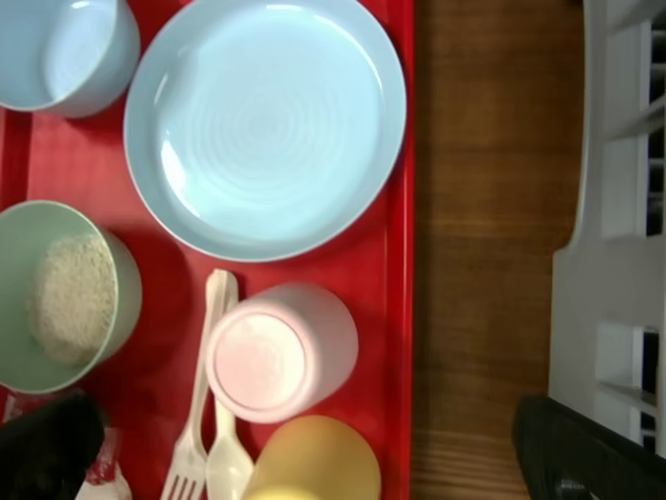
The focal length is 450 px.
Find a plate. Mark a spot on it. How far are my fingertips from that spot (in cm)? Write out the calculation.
Where the fingertips would meet: at (305, 414), depth ≈ 9.5 cm
Plate: at (265, 104), depth ≈ 30.3 cm
Forward = object depth - fingertip depth = 30.3 - 9.5 = 20.8 cm
Right of the fingertips ≈ -2.7 cm
Down from the fingertips ≈ -13.2 cm
Total distance = sqrt(forward^2 + right^2 + down^2) = sqrt(20.8^2 + (-2.7)^2 + (-13.2)^2) = 24.8 cm
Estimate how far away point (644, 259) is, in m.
0.174
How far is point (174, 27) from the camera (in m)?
0.302
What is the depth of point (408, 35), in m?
0.274
